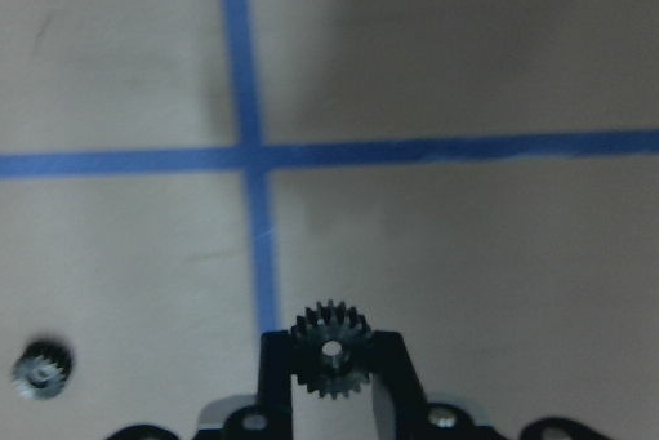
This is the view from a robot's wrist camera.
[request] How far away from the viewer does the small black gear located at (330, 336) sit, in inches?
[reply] 6.0
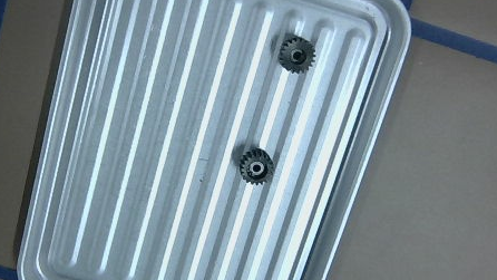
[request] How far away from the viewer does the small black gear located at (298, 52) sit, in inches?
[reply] 12.5
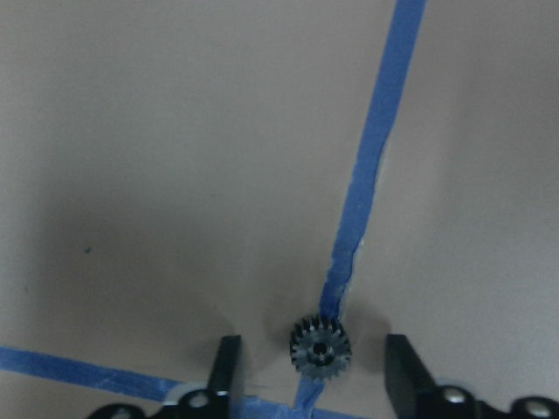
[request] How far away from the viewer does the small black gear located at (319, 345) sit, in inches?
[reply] 5.9
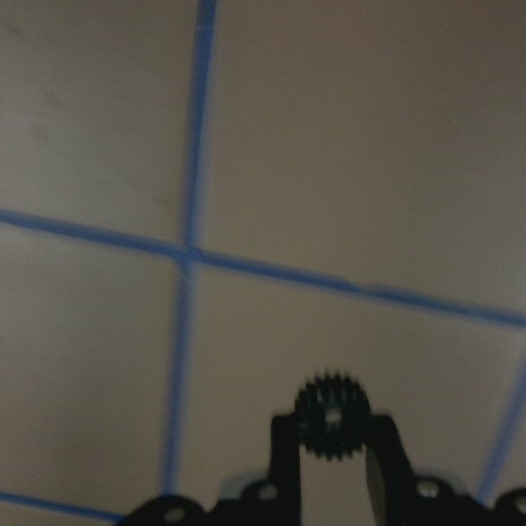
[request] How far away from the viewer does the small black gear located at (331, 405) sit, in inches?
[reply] 6.0
